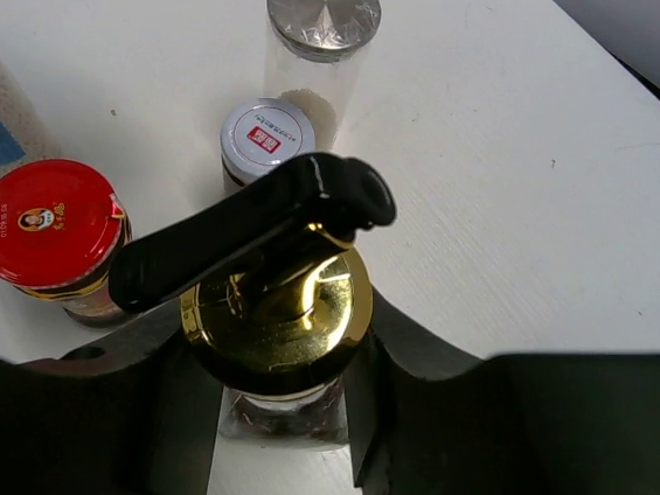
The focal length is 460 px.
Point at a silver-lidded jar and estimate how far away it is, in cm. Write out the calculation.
Position in the image: (322, 7)
Opposite edges: (267, 34), (359, 70)
Apparent size = √((359 − 267)² + (70 − 34)²) = 99 px
Real size ≈ 6.2 cm
Distance from the camera = focal length × real size / apparent size = 460 × 6.2 / 99 = 28.8 cm
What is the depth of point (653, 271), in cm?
40.5
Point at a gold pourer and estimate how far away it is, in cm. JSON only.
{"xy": [273, 287], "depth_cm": 8.8}
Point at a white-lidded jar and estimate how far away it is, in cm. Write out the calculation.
Position in the image: (265, 132)
Opposite edges: (222, 156), (303, 114)
Apparent size = √((303 − 222)² + (156 − 114)²) = 91 px
Real size ≈ 6.1 cm
Distance from the camera = focal length × real size / apparent size = 460 × 6.1 / 91 = 30.8 cm
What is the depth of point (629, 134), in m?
0.463
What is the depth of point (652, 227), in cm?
42.3
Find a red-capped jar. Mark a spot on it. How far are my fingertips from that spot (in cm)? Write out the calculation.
Where the fingertips would meet: pixel (287, 272), depth ≈ 14.9 cm
Red-capped jar: pixel (50, 229), depth ≈ 21.2 cm
Ahead = object depth − fingertip depth = 21.2 − 14.9 = 6.3 cm
Right of the fingertips ≈ -11.3 cm
Down from the fingertips ≈ -1.3 cm
Straight-line distance = √(ahead² + right² + down²) = √(6.3² + (-11.3)² + (-1.3)²) = 13.0 cm
